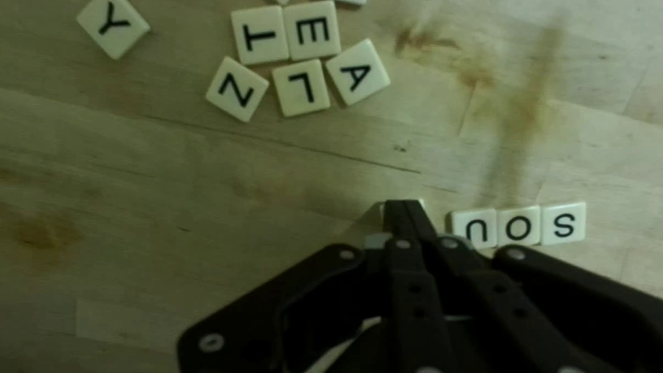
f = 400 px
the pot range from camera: Not in this picture
lens-to-point (58, 327) distance: 0.20 m
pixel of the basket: Basket not visible
